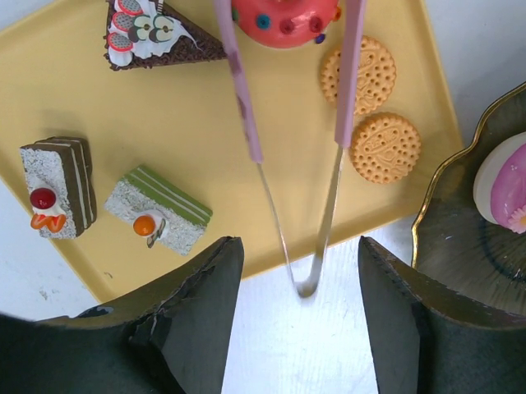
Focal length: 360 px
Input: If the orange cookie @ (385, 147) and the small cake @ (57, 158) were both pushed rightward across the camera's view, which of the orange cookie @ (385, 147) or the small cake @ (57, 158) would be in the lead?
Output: the orange cookie
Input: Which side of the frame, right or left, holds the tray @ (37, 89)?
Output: left
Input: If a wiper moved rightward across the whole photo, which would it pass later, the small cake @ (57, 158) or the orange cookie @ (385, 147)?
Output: the orange cookie
